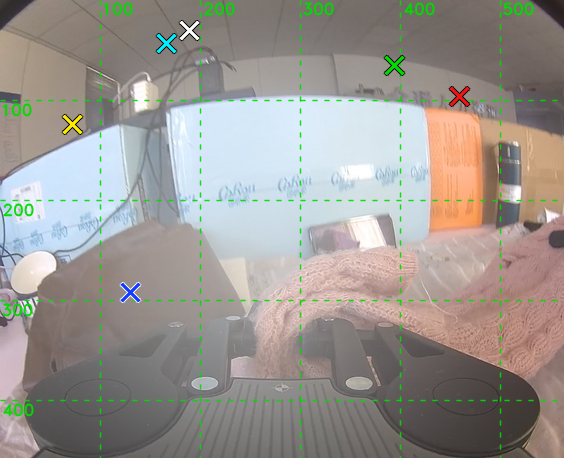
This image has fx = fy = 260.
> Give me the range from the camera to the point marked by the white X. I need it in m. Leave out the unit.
2.18
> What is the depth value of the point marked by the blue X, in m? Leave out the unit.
0.24
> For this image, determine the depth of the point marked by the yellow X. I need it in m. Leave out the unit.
2.05
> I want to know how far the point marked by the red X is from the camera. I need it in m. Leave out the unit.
3.66
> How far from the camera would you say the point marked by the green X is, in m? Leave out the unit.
3.48
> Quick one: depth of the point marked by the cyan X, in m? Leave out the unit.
2.35
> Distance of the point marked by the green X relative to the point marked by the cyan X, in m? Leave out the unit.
3.60
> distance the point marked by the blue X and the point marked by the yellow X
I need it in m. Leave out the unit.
3.20
